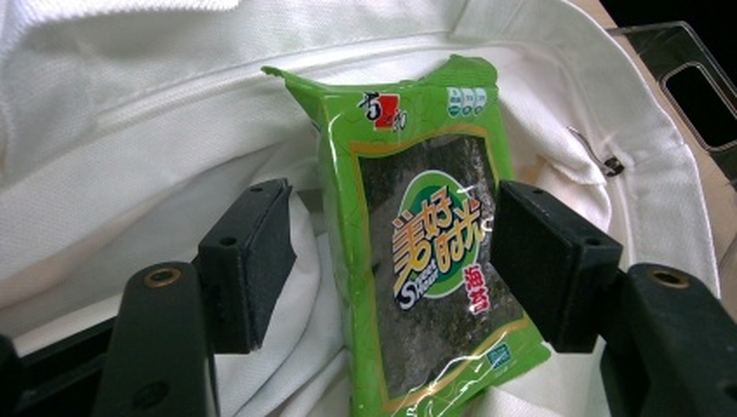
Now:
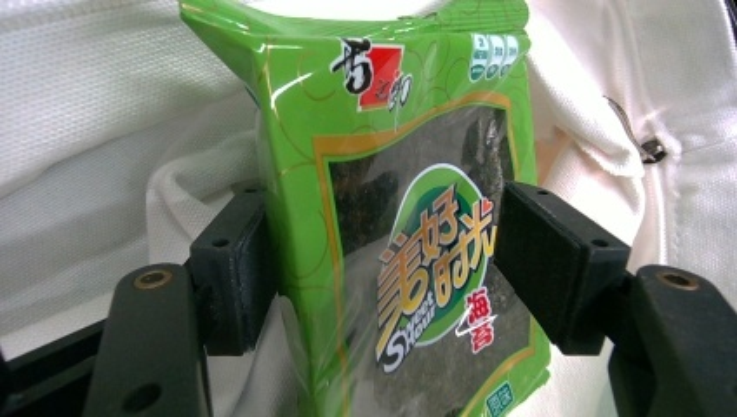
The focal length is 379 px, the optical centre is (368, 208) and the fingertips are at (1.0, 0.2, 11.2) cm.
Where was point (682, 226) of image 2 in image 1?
[642, 221]
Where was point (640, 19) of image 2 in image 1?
[582, 72]
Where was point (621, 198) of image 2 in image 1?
[592, 202]
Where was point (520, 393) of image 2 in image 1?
[519, 357]
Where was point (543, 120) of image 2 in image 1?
[524, 150]
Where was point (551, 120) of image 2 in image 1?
[531, 149]
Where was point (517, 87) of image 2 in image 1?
[492, 122]
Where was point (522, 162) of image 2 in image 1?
[501, 175]
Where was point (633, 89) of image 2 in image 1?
[590, 121]
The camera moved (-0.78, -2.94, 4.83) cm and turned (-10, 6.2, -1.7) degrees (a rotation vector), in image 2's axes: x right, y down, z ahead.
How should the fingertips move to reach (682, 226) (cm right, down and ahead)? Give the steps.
Same point in image 1: (642, 221)
Lens distortion: small
Corrected for the turn = (642, 221) rotated by (10, -6.2, 1.7) degrees = (586, 163)
Parallax in x = 586 - 682 = -96 px
Pixels from centre = 586 - 368 = 218 px
Depth = (focal length * move right - pixels from centre * move ahead) / parallax = (379 * (-0.78) - 218 * 4.83) / (-96) = (-295.62 - 1052.94) / (-96) = -1348.56 / (-96) = 14.0 cm
Right of the camera = (x - centre x) * depth / focal length = (682 - 368) * 14.0 / 379 = 11.6 cm
Down from the camera = (y - centre y) * depth / focal length = (226 - 208) * 14.0 / 379 = 0.7 cm
From the fingertips = (right, down, depth) - fingertips = (11.6, 0.7, 14.0) - (1.0, 0.2, 11.2) = (10.6, 0.5, 2.8) cm
Is that point where the fingertips would close? no
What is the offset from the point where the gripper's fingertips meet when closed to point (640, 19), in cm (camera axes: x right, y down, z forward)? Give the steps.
Same point in image 1: (582, 72)
Lens distortion: small
Corrected for the turn = (582, 72) rotated by (10, -6.2, 1.7) degrees = (550, 8)
Parallax in x = 550 - 640 = -90 px
Pixels from centre = 550 - 368 = 182 px
Depth = (focal length * move right - pixels from centre * move ahead) / parallax = (379 * (-0.78) - 182 * 4.83) / (-90) = (-295.62 - 879.06) / (-90) = -1174.68 / (-90) = 13.1 cm
Right of the camera = (x - centre x) * depth / focal length = (640 - 368) * 13.1 / 379 = 9.4 cm
Down from the camera = (y - centre y) * depth / focal length = (19 - 208) * 13.1 / 379 = -6.5 cm
From the fingertips = (right, down, depth) - fingertips = (9.4, -6.5, 13.1) - (1.0, 0.2, 11.2) = (8.4, -6.7, 1.9) cm
Is that point where the fingertips would close? no
